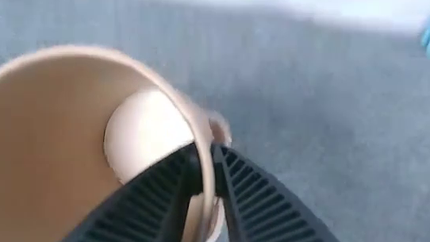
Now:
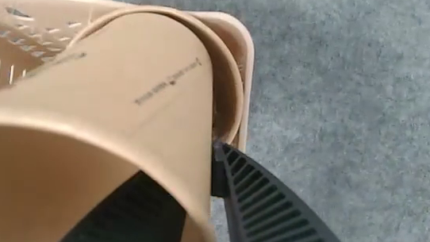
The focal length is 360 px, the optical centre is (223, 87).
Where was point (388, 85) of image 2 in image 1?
[349, 153]
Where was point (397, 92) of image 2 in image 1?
[356, 159]
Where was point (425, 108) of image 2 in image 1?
[382, 171]
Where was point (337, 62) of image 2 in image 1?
[303, 136]
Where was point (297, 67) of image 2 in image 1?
[269, 141]
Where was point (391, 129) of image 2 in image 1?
[357, 193]
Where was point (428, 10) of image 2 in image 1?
[373, 90]
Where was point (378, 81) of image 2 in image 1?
[339, 150]
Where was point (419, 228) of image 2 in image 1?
out of view
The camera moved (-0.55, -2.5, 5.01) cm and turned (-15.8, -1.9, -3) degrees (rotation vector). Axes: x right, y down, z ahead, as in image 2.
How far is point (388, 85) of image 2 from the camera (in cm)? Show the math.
Same point in image 1: (349, 153)
Lens distortion: small
Without the rotation = (349, 153) rotated by (15.8, 1.9, 3) degrees = (360, 60)
Shift in x = 360 − 388 = -28 px
Pixels from centre = 360 − 223 = 137 px
Depth = (focal length × move right − pixels from centre × move ahead) ÷ shift = (360 × (-0.55) − 137 × 5.01) ÷ (-28) = (-198 − 686.37) ÷ (-28) = -884.37 ÷ (-28) = 31.6 cm
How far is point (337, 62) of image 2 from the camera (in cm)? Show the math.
Same point in image 1: (303, 136)
Lens distortion: small
Without the rotation = (303, 136) rotated by (15.8, 1.9, 3) degrees = (316, 41)
Shift in x = 316 − 337 = -21 px
Pixels from centre = 316 − 223 = 93 px
Depth = (focal length × move right − pixels from centre × move ahead) ÷ shift = (360 × (-0.55) − 93 × 5.01) ÷ (-21) = (-198 − 465.93) ÷ (-21) = -663.93 ÷ (-21) = 31.6 cm
